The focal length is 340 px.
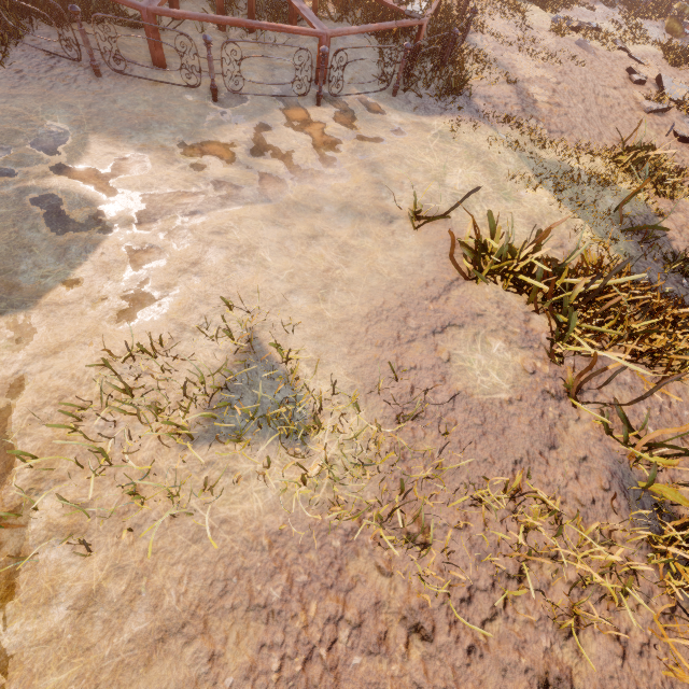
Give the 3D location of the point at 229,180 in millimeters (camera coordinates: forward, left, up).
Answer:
(5387, 1793, 2567)

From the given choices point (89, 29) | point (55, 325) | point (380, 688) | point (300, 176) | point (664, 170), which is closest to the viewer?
point (380, 688)

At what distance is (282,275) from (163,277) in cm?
145

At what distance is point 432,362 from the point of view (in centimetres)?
421

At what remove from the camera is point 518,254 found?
16.0 ft

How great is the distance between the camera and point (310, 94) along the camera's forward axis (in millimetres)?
7199

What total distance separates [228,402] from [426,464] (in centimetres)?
215

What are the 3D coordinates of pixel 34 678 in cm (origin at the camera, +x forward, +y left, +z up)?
(238, 214, -231)

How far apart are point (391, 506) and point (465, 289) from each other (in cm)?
315

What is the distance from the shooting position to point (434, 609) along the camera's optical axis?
2.95 meters

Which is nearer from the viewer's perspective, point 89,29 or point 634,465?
point 634,465

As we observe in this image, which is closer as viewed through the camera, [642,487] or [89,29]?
[642,487]

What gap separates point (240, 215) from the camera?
16.2ft

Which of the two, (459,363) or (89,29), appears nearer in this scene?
(459,363)

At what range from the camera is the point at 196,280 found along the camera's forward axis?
14.0 ft

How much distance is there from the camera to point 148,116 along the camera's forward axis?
230 inches

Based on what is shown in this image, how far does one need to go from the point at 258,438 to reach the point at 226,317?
152 centimetres

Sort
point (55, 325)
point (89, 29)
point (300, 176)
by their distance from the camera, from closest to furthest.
1. point (55, 325)
2. point (300, 176)
3. point (89, 29)

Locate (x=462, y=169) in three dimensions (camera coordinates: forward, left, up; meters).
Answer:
(6.51, -2.23, 3.30)

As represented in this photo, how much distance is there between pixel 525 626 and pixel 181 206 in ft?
20.4

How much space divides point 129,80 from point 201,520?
7.60m

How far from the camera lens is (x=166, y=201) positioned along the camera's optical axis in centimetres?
491

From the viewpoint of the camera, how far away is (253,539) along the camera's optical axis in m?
3.03
